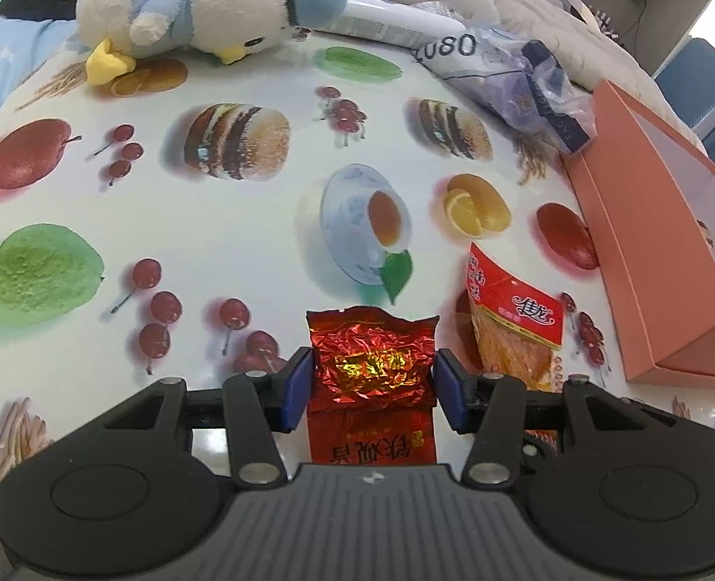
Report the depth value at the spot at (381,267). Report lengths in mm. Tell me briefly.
Its depth is about 259 mm.
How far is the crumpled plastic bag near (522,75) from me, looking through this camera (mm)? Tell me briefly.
Its depth is about 351 mm.
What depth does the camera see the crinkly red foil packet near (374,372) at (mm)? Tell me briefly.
Estimated at 145 mm.
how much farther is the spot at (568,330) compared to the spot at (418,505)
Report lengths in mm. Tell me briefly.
226 mm, approximately.
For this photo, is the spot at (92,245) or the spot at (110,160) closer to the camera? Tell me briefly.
Looks like the spot at (92,245).
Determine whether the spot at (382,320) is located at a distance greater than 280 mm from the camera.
nope
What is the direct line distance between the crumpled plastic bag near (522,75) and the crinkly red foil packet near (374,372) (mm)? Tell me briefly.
That's roughly 377 mm.
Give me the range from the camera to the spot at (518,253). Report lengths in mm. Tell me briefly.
Looks like 308 mm.
